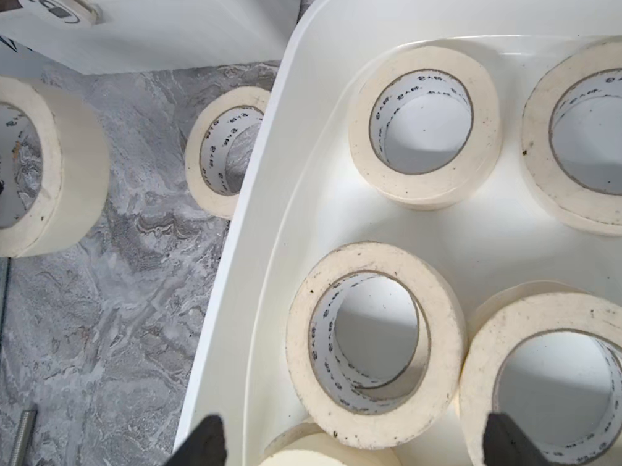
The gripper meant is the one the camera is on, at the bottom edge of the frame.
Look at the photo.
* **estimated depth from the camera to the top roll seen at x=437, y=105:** 0.359 m
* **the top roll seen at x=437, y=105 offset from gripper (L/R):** 0.065 m right
